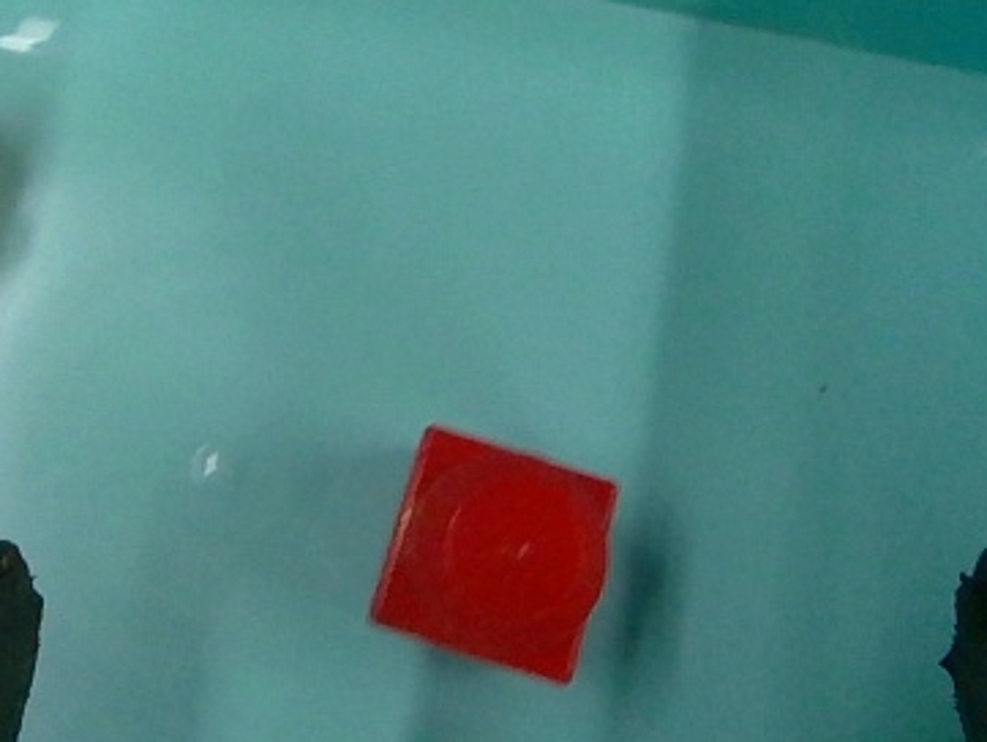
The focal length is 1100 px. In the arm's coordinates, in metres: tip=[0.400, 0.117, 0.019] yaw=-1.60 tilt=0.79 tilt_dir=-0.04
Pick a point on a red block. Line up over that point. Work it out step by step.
Red block: pixel (497, 557)
Spot straight below the gripper: (455, 564)
Gap right in the image ≈ 0.005 m
Gap up in the image ≈ 0.001 m
Image right, in the arm's axes = (cos(yaw), sin(yaw)) = (cos(-1.60), sin(-1.60)) = (-0.029, -1.000)
Image up, in the arm's axes = (-sin(yaw), cos(yaw)) = (1.000, -0.029)
Move = gap right × image right + gap up × image up = 0.005 × (-0.029, -1.000) + 0.001 × (1.000, -0.029) = (0.001, -0.005) m
Goal = tip + move = (0.400, 0.117) + (0.001, -0.005) = (0.401, 0.112) m
Length of the move = √(0.001² + (-0.005)²) = 0.005 m
Lined up already (within 0.02 m)? 0.005 < 0.02, so yes
